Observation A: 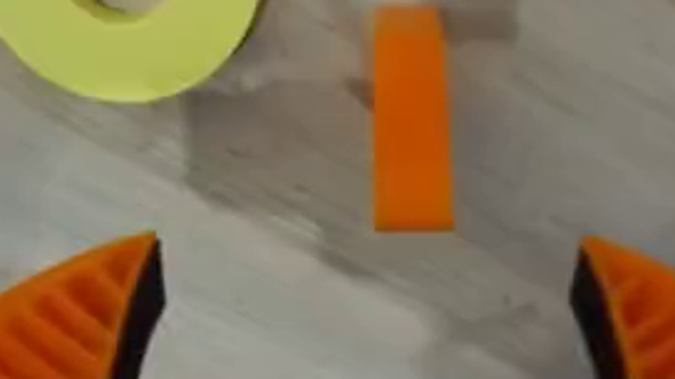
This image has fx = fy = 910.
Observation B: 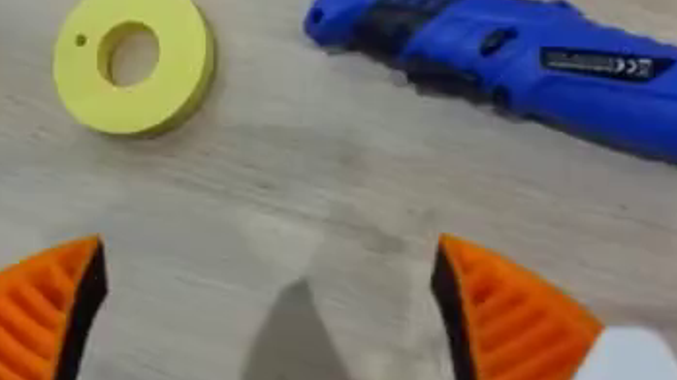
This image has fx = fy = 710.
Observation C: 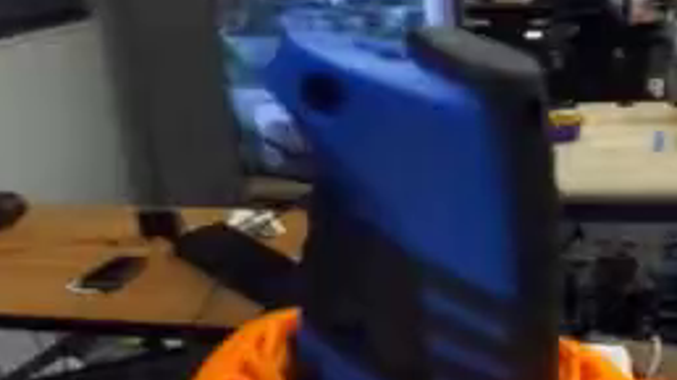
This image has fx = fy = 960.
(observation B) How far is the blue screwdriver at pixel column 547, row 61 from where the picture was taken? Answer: 32.2 cm
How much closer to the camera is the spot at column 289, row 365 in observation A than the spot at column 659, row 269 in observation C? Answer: 268.7 cm
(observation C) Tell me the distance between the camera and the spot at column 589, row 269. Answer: 297.2 cm
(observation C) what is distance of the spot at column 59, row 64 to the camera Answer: 290.3 cm
